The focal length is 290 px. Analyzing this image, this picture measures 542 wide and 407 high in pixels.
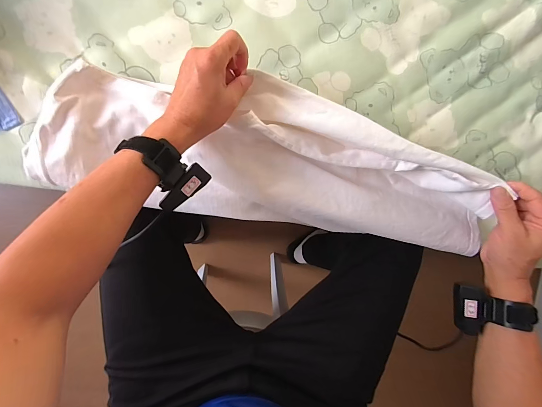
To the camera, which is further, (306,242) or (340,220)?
(306,242)

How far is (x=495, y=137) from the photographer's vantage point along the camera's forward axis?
488mm

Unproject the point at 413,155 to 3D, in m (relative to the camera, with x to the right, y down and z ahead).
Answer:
(0.197, -0.066, 0.396)

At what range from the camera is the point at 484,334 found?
0.413 m

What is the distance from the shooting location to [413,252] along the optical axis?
551mm

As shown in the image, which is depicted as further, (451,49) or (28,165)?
(451,49)

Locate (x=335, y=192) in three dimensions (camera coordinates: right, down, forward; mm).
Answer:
(97, -17, 434)

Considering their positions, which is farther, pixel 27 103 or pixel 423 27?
pixel 423 27

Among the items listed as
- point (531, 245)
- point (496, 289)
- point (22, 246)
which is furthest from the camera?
point (496, 289)

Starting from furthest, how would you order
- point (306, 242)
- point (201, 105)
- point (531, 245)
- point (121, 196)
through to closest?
point (306, 242) → point (531, 245) → point (201, 105) → point (121, 196)

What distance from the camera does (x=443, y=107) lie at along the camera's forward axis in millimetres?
481

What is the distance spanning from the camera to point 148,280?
1.524 feet

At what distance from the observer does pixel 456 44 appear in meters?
0.474

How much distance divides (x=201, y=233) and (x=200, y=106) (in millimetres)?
677

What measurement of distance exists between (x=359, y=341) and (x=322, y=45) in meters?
0.494

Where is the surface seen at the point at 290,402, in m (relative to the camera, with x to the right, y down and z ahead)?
(0.029, 0.298, 0.429)

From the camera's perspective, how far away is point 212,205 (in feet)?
1.444

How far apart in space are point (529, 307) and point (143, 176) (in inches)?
20.19

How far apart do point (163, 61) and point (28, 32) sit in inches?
7.66

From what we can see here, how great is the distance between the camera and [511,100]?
19.40 inches

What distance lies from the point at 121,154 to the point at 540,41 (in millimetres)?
689

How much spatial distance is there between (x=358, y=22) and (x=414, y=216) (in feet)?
1.059

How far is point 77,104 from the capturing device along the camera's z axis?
384mm
